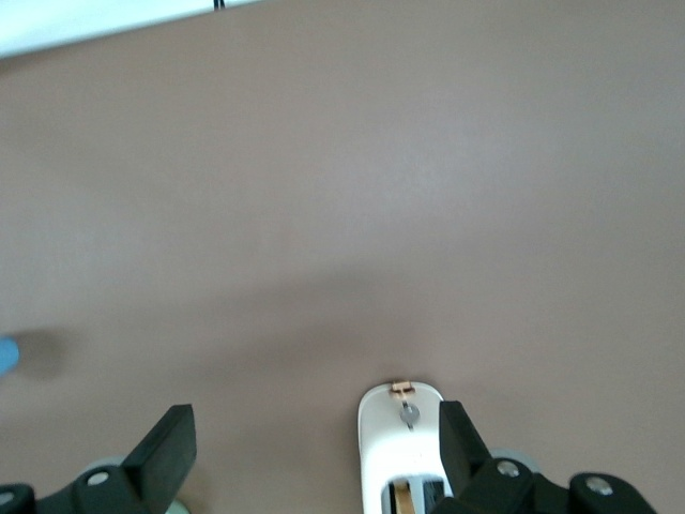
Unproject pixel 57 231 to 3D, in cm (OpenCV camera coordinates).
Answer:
(-46.6, -4.3, 66.4)

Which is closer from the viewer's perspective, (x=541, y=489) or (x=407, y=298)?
(x=541, y=489)

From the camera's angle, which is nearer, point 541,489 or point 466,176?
point 541,489

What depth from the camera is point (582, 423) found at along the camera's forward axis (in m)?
0.65

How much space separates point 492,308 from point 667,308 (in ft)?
0.86

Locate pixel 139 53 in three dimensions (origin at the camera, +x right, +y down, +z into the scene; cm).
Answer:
(-31.6, -31.7, 63.1)

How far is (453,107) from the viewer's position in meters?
0.61

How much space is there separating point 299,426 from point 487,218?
445 millimetres

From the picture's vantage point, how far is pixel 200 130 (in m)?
0.64

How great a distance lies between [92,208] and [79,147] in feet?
0.32

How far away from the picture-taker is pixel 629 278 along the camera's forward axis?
621 mm

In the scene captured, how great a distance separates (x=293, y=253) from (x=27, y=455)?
1.914ft

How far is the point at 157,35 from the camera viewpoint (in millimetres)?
628

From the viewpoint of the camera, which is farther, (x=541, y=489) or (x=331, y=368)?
(x=331, y=368)

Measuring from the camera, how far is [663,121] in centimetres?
59.7

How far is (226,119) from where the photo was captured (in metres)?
0.63

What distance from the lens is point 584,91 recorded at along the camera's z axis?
0.60 metres

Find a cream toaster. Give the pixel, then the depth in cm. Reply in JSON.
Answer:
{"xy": [401, 450], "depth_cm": 49.6}
